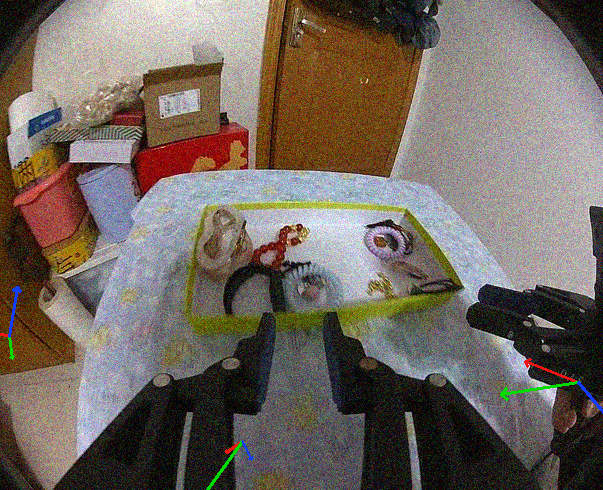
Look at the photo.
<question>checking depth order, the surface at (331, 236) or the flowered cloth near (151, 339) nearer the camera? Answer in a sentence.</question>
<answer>The surface at (331, 236) and the flowered cloth near (151, 339) differ in depth, and the closer of them is the flowered cloth near (151, 339).</answer>
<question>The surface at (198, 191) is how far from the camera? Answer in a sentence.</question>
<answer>From the viewpoint of this photo, the surface at (198, 191) is 34.1 cm away.</answer>
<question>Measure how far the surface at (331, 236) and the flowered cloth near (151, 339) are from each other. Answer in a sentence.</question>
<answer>The distance of the surface at (331, 236) from the flowered cloth near (151, 339) is about 23.4 cm.</answer>
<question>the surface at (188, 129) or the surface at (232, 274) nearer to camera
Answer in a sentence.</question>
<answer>The nearer to the camera, of the surface at (188, 129) and the surface at (232, 274), is the surface at (232, 274).</answer>
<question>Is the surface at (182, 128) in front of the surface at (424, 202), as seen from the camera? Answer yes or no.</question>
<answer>no</answer>
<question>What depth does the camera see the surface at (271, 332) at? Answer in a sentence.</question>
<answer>The range from the camera to the surface at (271, 332) is 10.7 cm.</answer>
